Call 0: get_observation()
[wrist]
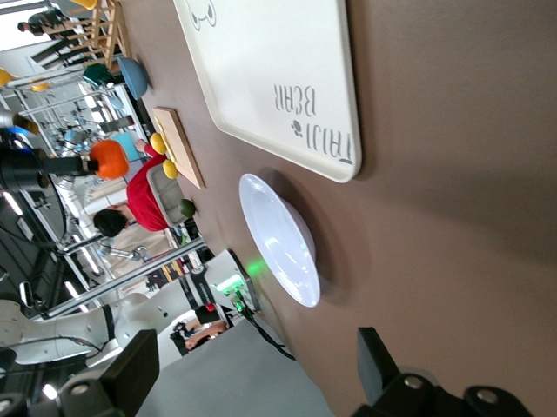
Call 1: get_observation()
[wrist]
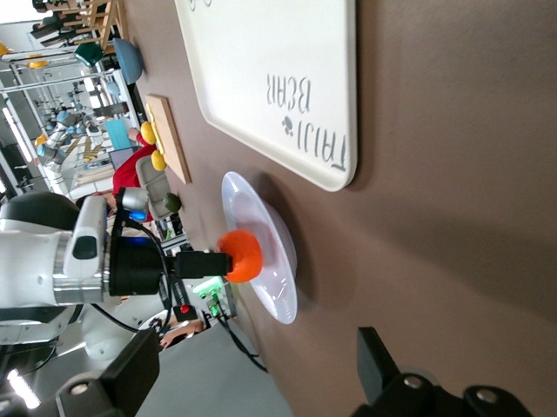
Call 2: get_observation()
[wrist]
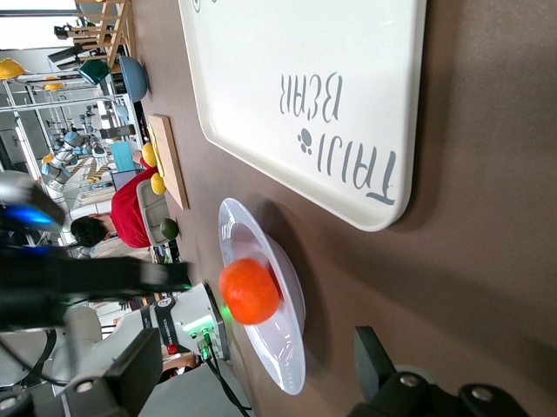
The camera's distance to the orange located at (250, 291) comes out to 34.9 cm.
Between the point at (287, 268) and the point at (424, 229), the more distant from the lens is the point at (287, 268).
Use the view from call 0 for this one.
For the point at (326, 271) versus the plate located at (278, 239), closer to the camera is the point at (326, 271).
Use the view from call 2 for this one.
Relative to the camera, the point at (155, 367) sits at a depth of 14.3 cm.
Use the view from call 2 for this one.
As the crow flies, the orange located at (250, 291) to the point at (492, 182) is 26.3 cm.
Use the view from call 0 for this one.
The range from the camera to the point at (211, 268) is 103.7 cm.
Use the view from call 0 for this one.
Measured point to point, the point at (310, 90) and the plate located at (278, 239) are 29.5 cm apart.
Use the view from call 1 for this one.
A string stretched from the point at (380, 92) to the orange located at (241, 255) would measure 30.7 cm.
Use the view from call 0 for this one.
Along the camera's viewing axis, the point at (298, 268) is 53.1 cm out.
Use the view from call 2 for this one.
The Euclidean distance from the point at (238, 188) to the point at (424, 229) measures 30.4 cm.
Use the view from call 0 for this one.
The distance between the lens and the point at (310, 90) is 31.4 cm.
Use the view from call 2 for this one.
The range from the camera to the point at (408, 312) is 19.8 cm.
